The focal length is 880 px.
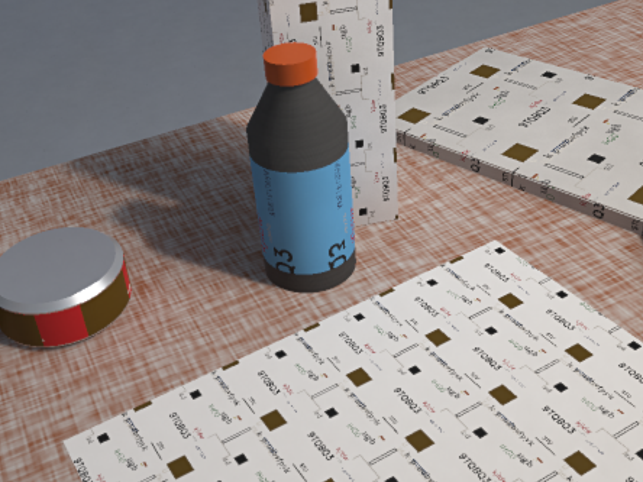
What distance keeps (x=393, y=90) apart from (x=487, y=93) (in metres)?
0.199

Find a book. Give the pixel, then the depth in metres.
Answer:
(572, 136), 0.660 metres

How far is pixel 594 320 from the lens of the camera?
515 mm

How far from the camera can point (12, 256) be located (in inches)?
21.51

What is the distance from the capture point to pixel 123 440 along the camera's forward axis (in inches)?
18.30

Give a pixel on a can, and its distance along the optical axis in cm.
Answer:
(58, 287), 51.8 cm

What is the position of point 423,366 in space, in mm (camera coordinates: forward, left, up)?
(494, -56, -69)

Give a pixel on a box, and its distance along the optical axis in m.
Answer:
[343, 18], 0.517 m

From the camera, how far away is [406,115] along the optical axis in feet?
2.316

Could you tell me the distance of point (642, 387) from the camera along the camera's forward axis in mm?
472

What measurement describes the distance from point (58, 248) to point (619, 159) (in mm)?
389

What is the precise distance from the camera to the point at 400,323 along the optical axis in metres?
0.524

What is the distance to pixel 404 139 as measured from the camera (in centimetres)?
68.7

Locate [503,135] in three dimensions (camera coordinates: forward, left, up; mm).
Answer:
(669, -137, 80)

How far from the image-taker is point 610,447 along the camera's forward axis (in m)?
0.442
